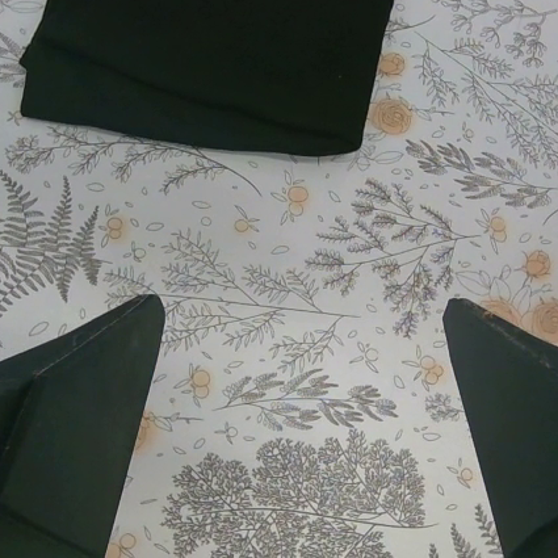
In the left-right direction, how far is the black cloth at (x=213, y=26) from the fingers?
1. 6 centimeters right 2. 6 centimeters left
2

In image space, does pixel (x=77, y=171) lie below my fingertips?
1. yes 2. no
2

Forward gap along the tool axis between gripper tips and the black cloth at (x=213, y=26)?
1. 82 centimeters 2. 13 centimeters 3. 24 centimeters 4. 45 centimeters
3

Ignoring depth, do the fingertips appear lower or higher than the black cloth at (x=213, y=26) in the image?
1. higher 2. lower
2

